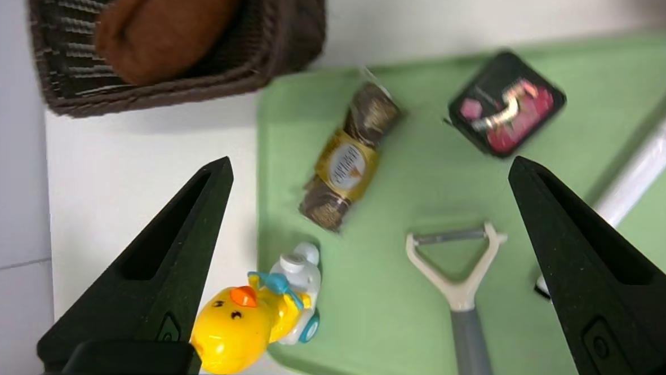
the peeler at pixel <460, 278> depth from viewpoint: 27cm
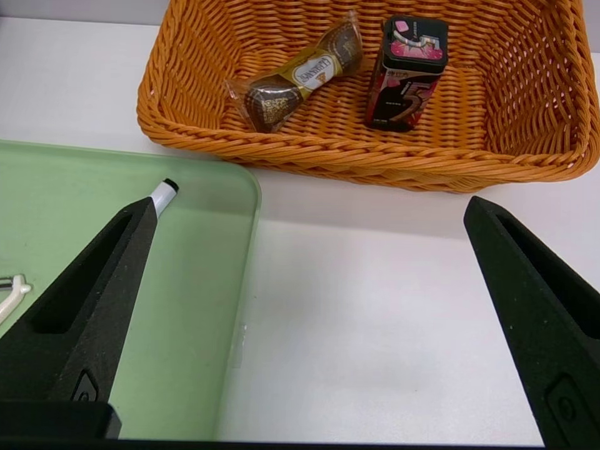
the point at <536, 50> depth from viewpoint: 32cm
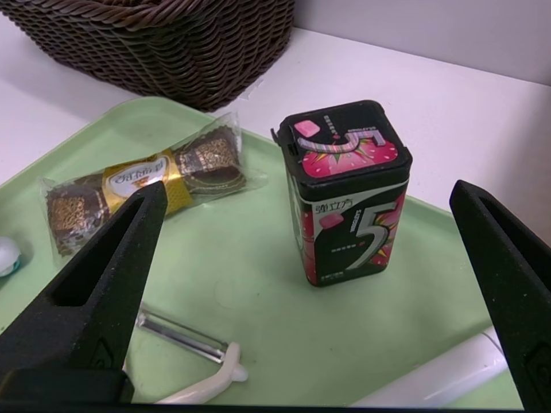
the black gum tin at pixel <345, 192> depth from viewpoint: 13cm
